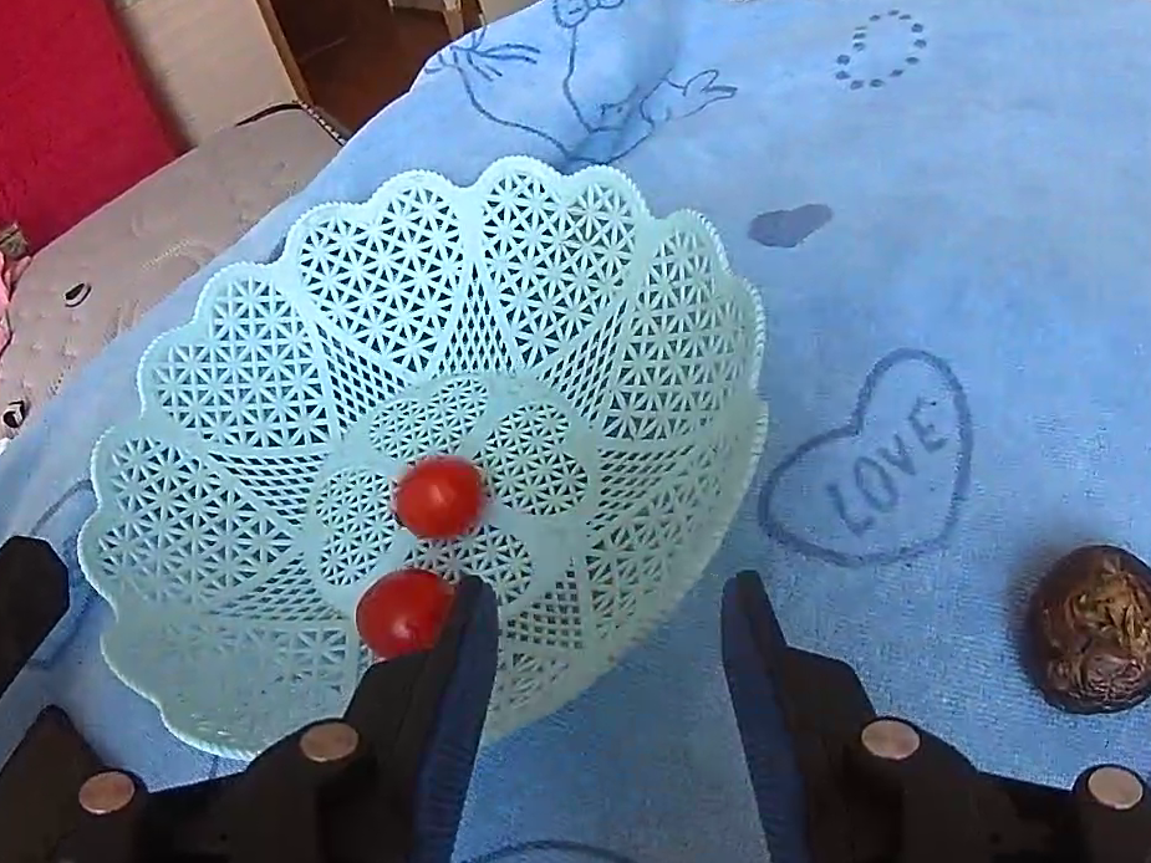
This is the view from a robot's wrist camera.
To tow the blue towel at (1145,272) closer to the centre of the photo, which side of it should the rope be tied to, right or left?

Left

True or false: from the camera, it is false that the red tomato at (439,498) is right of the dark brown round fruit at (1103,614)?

True

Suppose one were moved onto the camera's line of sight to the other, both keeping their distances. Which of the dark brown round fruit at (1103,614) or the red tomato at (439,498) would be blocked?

The red tomato

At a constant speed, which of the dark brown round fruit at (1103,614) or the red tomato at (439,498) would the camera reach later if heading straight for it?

The red tomato

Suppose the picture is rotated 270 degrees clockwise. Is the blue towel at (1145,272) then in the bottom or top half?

Top

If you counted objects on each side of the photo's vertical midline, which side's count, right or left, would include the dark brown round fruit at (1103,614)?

Right

